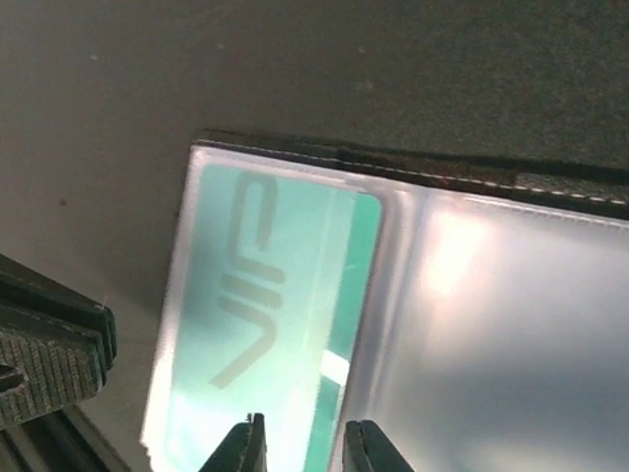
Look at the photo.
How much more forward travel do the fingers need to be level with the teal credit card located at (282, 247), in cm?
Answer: 4.9
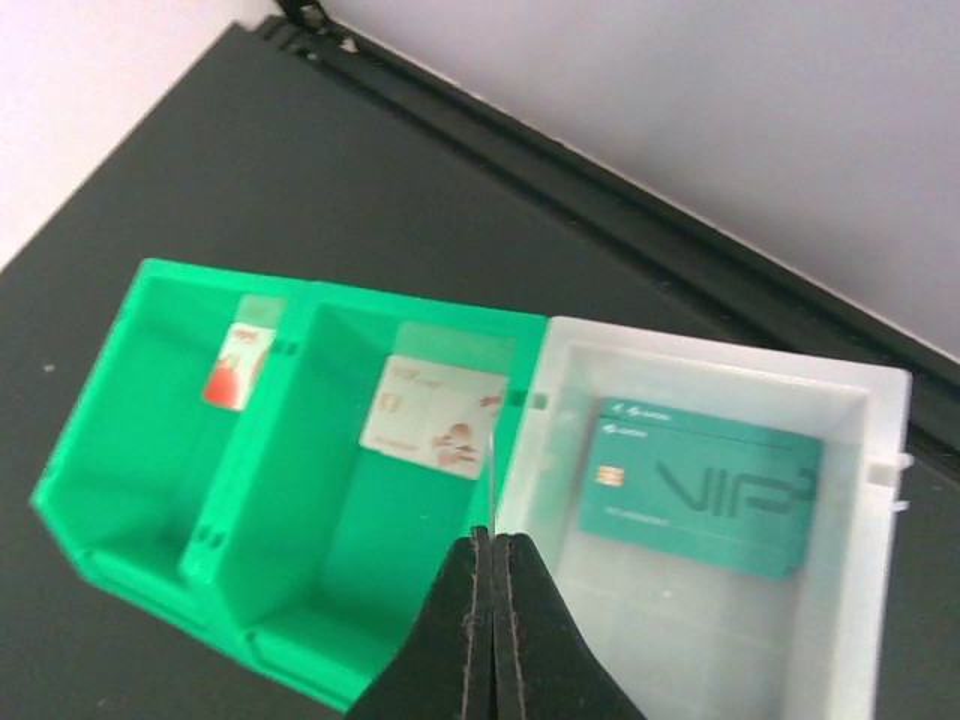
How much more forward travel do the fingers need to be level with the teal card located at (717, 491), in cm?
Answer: 13.4
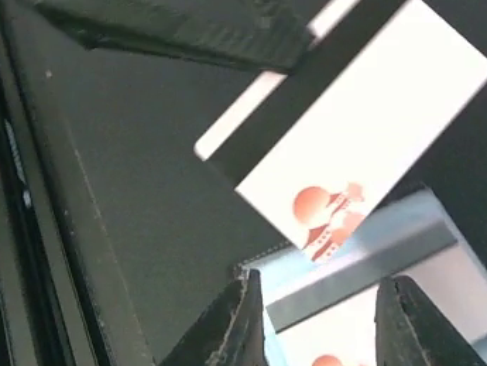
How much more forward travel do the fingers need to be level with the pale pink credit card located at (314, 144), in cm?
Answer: 7.9
